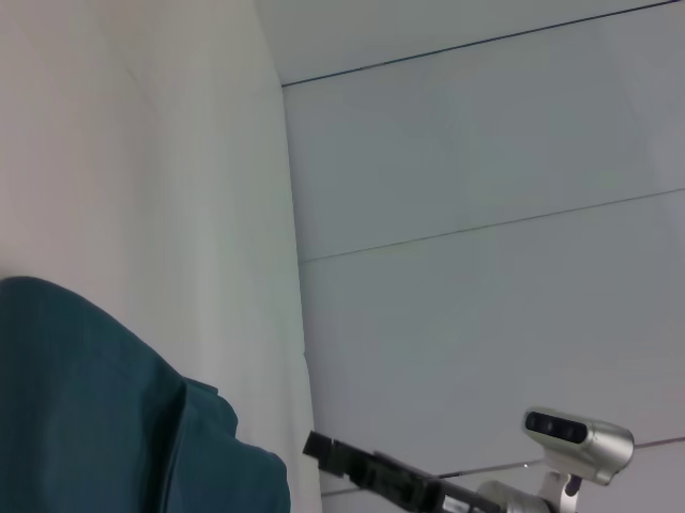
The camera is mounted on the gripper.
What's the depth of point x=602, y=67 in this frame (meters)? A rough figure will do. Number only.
1.17
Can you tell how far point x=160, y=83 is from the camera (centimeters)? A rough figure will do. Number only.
55
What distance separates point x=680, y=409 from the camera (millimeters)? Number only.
916
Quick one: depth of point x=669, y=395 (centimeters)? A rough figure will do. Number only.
93
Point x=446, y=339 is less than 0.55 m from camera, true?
no
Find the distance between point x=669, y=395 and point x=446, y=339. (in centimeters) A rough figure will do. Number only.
32
